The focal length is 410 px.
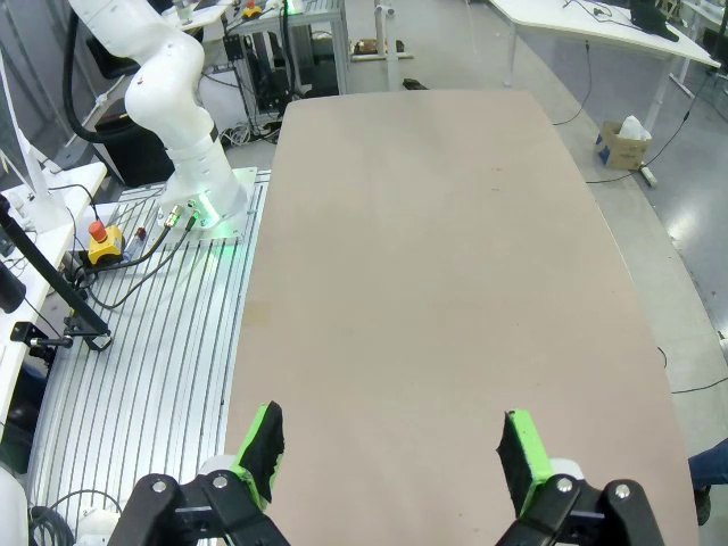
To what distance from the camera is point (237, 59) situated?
1955mm

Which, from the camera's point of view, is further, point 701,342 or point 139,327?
point 701,342

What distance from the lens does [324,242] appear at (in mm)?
632

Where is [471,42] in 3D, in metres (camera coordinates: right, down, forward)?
(0.897, -2.141, 3.148)

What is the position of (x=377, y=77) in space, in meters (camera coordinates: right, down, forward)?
(0.049, -1.523, 2.788)

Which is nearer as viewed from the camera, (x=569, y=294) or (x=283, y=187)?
(x=569, y=294)

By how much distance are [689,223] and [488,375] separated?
211.0cm

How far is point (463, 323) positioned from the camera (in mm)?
531

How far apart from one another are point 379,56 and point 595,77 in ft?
5.867

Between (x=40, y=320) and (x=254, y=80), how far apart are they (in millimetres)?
2013

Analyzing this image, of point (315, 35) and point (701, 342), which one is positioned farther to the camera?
point (315, 35)

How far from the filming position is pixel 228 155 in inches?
88.03

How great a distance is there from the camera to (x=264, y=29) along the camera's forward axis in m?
1.762

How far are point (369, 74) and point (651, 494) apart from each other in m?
3.085

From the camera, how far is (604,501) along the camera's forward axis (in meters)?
0.076

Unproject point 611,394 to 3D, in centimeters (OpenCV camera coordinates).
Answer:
(30.8, 14.1, 45.1)

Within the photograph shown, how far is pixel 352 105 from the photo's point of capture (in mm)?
870

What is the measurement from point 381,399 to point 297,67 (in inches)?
97.95

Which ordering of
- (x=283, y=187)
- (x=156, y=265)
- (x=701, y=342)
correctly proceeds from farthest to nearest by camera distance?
1. (x=701, y=342)
2. (x=156, y=265)
3. (x=283, y=187)

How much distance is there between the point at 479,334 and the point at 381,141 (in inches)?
17.64

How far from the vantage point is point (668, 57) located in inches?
51.39

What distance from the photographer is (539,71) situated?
109.31 inches

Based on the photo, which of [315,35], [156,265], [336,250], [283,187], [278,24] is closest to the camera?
[336,250]
